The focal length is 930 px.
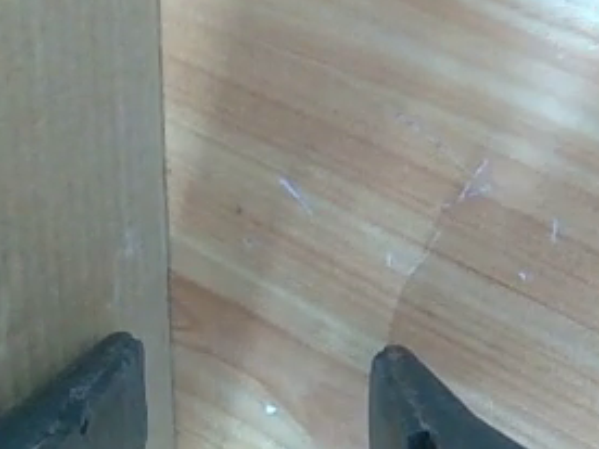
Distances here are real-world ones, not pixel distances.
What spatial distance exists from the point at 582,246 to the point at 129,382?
6.8cm

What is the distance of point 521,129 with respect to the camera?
13.3cm

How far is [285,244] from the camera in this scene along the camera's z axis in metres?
0.154

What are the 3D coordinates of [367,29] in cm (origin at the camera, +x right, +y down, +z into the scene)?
(1.0, -2.9, 13.8)

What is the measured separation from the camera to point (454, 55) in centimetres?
13.4

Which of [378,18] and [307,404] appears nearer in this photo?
[378,18]

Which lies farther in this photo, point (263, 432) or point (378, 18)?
point (263, 432)

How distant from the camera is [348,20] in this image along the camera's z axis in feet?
0.457

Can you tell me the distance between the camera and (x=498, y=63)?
132mm

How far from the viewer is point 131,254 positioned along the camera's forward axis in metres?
0.152

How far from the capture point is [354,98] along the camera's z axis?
14.2 cm

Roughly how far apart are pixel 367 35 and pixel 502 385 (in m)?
0.057

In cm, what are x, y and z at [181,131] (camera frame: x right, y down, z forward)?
(-2.0, -1.6, 15.6)

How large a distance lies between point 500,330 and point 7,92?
0.259 feet

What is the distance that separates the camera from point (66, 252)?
134mm

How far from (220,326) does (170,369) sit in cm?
1.4

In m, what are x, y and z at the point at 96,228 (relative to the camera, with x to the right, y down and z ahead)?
(-0.031, 0.001, 0.141)

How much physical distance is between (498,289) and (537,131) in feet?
0.081

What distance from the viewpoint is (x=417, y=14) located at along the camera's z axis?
0.135m
